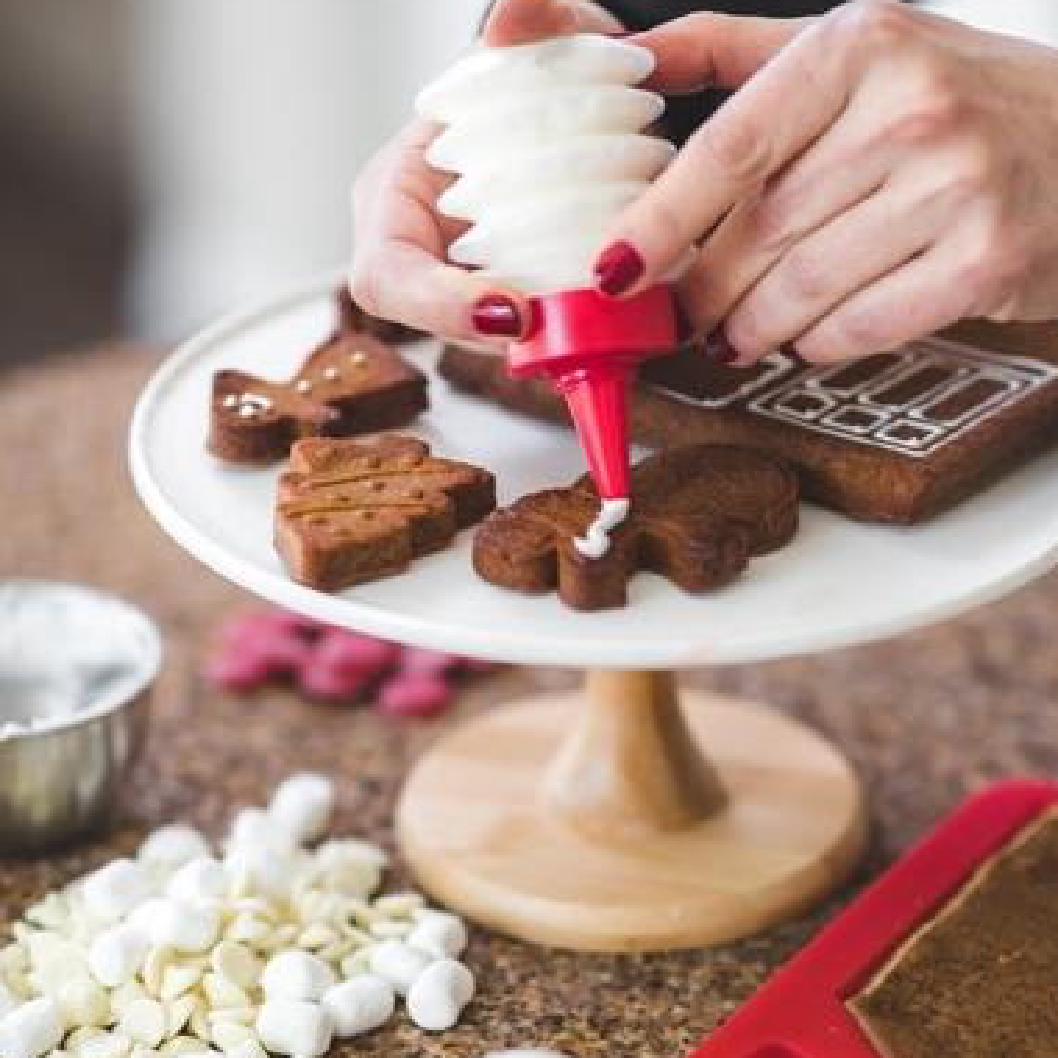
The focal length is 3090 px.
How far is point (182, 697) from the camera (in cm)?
100.7
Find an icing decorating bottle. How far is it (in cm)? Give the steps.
Location: (561, 218)
Edges: (527, 45), (605, 547)
Apparent size = √((605 − 527)² + (547 − 45)²) = 508 px
True size ≈ 12.9 cm
Depth = focal length × true size ÷ apparent size = 3090 × 12.9 ÷ 508 = 78.5 cm
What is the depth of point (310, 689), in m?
1.005
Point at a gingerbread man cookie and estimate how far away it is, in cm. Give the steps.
Location: (655, 533)
Edges: (474, 563), (797, 494)
Apparent size = √((797 − 474)² + (563 − 494)²) = 330 px
True size ≈ 8.6 cm
Depth = focal length × true size ÷ apparent size = 3090 × 8.6 ÷ 330 = 80.5 cm
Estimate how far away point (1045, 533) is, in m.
0.826
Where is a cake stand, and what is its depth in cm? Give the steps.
Location: (616, 744)
Edges: (140, 494), (850, 769)
Apparent size = √((850 − 140)² + (769 − 494)²) = 761 px
True size ≈ 21.8 cm
Depth = focal length × true size ÷ apparent size = 3090 × 21.8 ÷ 761 = 88.5 cm
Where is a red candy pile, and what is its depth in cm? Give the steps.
Location: (332, 664)
Edges: (218, 647), (488, 666)
Apparent size = √((488 − 218)² + (666 − 647)²) = 271 px
True size ≈ 8.9 cm
Depth = focal length × true size ÷ apparent size = 3090 × 8.9 ÷ 271 = 101.5 cm
